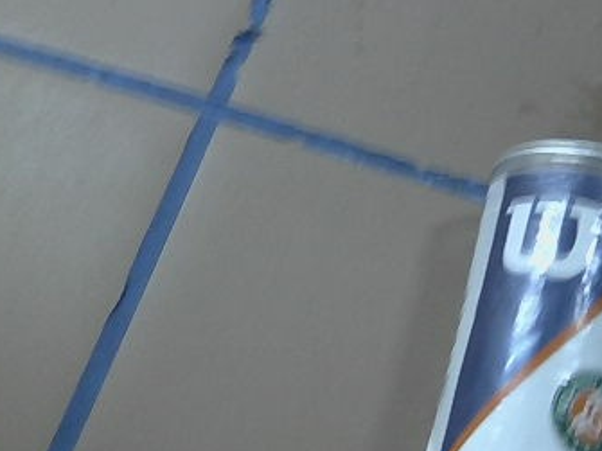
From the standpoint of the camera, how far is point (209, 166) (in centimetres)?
39.8

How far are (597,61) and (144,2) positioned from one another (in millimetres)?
226

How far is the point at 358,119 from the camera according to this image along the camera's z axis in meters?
0.401

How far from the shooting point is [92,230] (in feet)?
1.280

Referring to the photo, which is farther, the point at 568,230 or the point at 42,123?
the point at 42,123

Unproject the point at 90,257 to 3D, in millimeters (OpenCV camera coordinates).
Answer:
(-92, 15, 385)

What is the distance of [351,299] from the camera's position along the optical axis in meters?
0.369

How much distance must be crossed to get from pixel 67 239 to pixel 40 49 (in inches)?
3.97

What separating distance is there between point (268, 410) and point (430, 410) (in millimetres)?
68

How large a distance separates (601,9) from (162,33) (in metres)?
0.219

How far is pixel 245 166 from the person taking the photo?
39.6 centimetres

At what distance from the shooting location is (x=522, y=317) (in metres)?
0.288

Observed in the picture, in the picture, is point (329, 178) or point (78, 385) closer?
point (78, 385)

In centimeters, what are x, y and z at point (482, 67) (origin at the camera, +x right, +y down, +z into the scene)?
(8.9, -7.8, 40.6)

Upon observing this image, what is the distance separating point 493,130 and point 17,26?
23.7 cm

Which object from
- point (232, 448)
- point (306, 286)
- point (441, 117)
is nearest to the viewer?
point (232, 448)

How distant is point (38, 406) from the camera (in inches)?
14.30

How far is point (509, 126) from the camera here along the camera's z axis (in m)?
0.394

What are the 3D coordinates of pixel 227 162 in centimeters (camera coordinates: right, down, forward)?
(-3.4, -2.9, 39.8)

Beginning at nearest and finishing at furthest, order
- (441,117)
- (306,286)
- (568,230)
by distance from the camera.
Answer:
1. (568,230)
2. (306,286)
3. (441,117)

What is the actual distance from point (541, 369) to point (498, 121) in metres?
0.154

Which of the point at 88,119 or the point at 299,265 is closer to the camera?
the point at 299,265

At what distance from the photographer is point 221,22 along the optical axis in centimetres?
42.5
